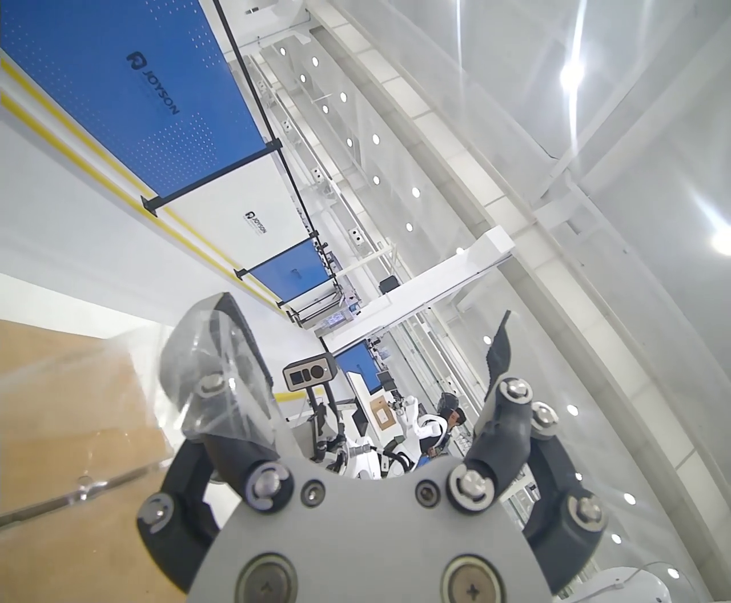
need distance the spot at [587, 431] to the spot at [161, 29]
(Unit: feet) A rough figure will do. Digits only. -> 29
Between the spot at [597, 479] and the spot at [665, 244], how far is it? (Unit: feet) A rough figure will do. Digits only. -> 17
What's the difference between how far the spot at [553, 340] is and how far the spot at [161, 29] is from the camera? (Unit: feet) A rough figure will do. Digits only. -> 17
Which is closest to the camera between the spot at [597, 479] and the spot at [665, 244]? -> spot at [665, 244]
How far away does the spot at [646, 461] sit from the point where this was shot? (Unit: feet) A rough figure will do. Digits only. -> 18
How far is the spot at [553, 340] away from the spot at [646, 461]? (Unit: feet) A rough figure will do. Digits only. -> 11
